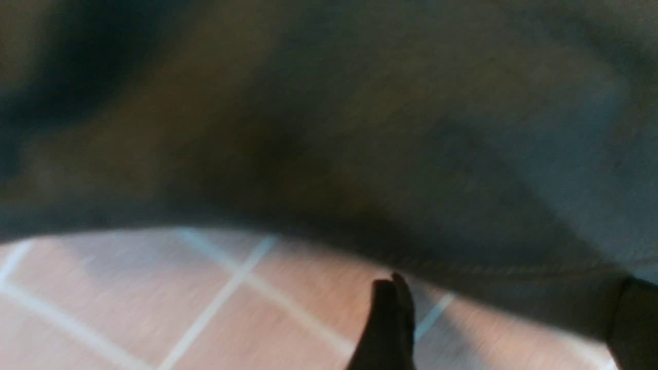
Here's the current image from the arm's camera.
1. is pixel (238,296) further away than 18 cm from cam
Format: JSON
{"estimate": false}
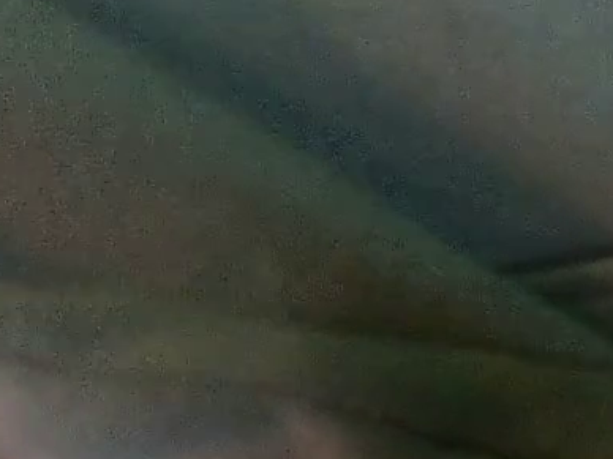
2. is pixel (264,161) further away than 6.3 cm from cam
Format: JSON
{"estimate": true}
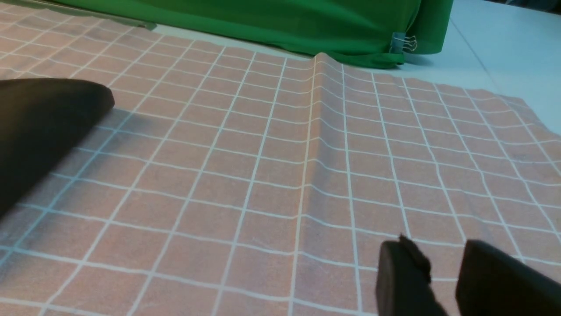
3. is pixel (118,65) further away than 130 cm from cam
Format: JSON
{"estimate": false}
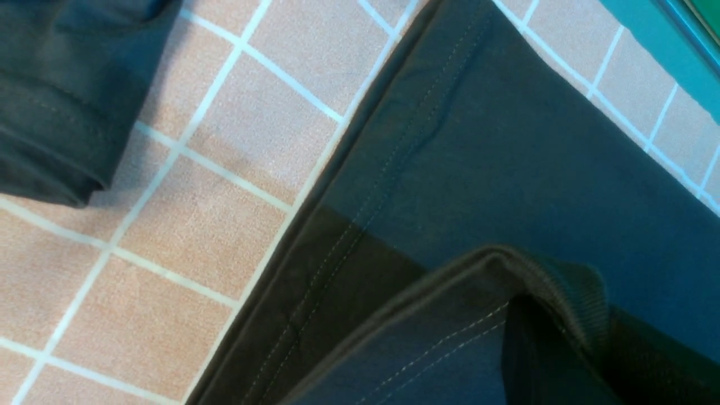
4. is pixel (169,292) further away than 13 cm from cam
Format: JSON
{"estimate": true}
